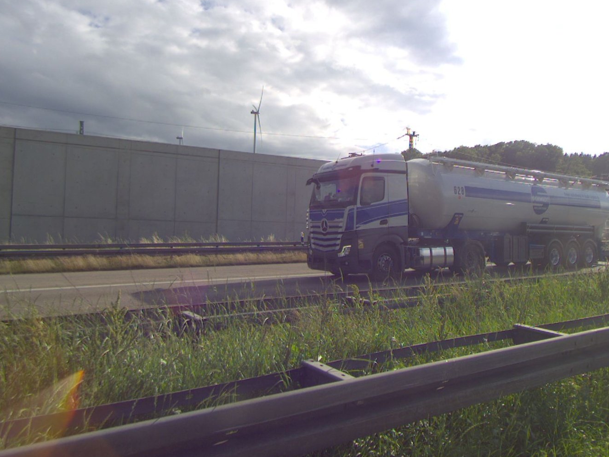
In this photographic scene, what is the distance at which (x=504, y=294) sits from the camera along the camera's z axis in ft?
17.9

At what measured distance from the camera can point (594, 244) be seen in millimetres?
20012

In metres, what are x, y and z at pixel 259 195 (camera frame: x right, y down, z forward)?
(-2.71, -1.90, 27.26)

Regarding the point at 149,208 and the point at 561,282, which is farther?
the point at 149,208

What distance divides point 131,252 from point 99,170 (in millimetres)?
7267

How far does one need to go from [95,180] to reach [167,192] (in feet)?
12.0

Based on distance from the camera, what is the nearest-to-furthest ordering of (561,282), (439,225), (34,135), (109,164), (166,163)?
1. (561,282)
2. (439,225)
3. (34,135)
4. (109,164)
5. (166,163)

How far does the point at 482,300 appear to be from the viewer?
5.95 meters

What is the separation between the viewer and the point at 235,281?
12.1 metres

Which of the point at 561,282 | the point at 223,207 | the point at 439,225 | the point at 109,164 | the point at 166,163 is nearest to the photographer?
the point at 561,282

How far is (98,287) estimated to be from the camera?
35.2 ft

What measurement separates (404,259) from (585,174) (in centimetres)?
1276

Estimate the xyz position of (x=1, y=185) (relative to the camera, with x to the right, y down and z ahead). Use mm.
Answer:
(-13757, -1885, 20190)

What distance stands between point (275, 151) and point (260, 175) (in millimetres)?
1773

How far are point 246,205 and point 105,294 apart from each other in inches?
691

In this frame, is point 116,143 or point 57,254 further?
point 116,143

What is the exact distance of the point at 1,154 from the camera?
66.1 feet

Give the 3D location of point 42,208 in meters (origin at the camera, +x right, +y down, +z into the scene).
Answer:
(-12.38, -0.88, 21.11)

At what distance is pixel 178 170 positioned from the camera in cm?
2453

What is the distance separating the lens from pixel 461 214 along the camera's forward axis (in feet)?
51.8

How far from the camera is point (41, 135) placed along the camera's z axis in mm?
20973

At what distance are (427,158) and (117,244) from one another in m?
12.7

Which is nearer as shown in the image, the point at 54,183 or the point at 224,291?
the point at 224,291
